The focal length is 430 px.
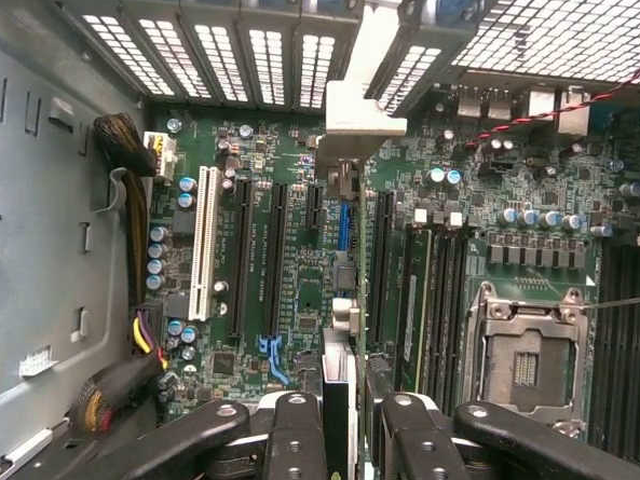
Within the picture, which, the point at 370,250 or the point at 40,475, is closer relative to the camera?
the point at 40,475

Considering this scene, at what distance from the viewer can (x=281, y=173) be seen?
25.1cm

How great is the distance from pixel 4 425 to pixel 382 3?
19.3cm

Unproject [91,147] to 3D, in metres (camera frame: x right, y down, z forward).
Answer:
(-0.102, -0.041, 0.187)

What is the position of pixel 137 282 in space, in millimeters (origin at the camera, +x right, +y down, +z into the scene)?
(-103, 24, 237)

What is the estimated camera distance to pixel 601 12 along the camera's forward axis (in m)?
0.17

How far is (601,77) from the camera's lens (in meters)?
0.22

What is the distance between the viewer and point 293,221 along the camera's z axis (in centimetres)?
25.1

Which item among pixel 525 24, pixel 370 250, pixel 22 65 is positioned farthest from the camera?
pixel 370 250

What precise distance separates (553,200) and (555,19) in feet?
0.39

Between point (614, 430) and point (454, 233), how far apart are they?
0.16 meters

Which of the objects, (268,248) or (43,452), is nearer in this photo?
(43,452)

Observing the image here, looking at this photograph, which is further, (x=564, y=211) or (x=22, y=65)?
(x=564, y=211)

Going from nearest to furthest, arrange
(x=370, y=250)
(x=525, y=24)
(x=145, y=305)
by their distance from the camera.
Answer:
1. (x=525, y=24)
2. (x=145, y=305)
3. (x=370, y=250)

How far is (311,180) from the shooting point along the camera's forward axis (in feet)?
0.83

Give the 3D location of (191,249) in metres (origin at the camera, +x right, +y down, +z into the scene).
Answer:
(-0.075, 0.006, 0.246)

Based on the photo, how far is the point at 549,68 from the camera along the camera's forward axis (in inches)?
8.50

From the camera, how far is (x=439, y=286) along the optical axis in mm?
253

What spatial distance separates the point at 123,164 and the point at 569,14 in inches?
7.67

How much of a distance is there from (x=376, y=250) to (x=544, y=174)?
4.34 inches

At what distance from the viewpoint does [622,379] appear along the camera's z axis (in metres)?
0.26

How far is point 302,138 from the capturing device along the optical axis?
0.825ft

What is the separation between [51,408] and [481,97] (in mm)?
263
